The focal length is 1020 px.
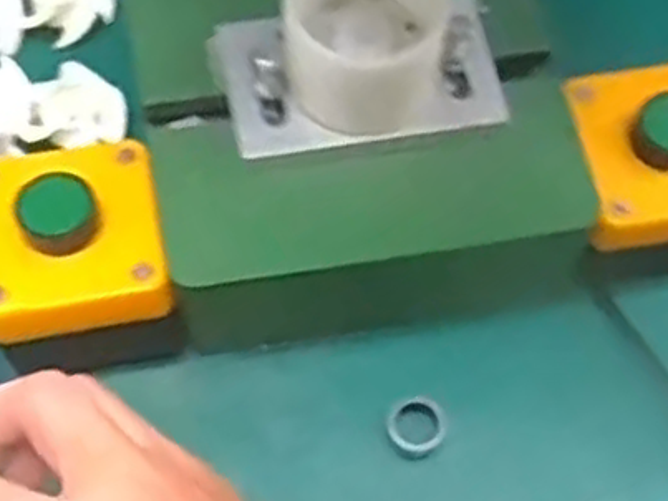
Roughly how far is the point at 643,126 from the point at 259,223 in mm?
149

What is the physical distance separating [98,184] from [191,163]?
0.121 feet

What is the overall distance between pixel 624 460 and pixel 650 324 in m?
0.162

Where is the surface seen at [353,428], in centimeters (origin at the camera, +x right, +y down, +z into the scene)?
(0.8, 7.1, 39.8)

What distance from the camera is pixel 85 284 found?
0.361 meters

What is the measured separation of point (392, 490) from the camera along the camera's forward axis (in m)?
0.388

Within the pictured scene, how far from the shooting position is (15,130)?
444 millimetres

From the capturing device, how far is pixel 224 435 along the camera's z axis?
0.399 meters

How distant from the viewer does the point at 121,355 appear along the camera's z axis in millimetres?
401

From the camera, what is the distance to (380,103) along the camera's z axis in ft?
1.222

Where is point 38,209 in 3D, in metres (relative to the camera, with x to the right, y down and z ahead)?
(-0.104, -0.013, 0.370)

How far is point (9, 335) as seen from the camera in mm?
360

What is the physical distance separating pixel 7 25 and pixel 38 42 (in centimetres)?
1.5

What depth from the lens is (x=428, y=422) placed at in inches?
15.50

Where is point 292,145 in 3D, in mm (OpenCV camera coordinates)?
(-15, -36, 377)

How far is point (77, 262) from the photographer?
364 millimetres

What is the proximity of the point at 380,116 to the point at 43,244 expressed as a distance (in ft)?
0.418
